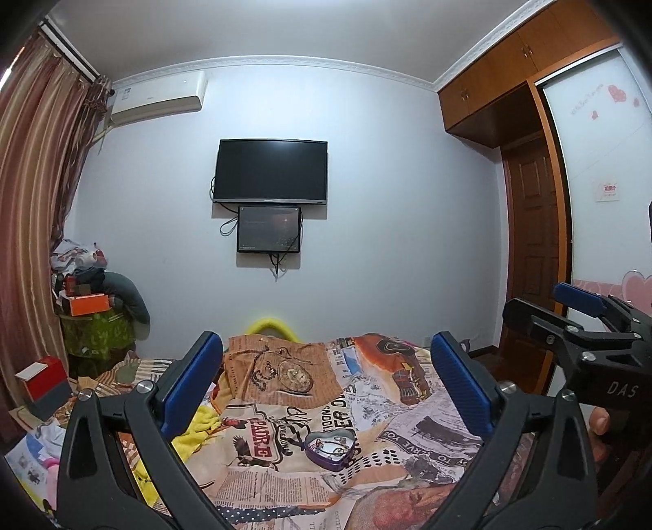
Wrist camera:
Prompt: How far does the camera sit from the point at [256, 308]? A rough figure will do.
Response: Looks like 155 centimetres.

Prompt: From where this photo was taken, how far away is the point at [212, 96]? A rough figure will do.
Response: Around 141 centimetres.

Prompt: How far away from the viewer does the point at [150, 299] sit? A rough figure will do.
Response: About 140 centimetres.

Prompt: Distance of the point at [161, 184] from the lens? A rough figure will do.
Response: Estimated at 139 centimetres.

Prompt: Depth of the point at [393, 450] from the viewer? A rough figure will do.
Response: Maybe 35 centimetres.

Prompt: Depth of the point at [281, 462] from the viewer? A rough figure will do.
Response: I'd estimate 36 centimetres.

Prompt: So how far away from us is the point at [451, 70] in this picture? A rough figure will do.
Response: Depth: 142 centimetres.

